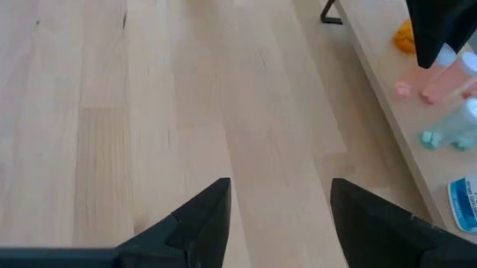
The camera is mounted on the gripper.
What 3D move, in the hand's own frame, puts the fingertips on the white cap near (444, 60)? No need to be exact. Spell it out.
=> Right seventeen centimetres, up four centimetres, forward eighteen centimetres.
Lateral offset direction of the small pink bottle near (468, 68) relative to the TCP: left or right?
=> Right.
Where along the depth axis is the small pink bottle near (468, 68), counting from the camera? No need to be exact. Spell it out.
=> Twenty-nine centimetres.
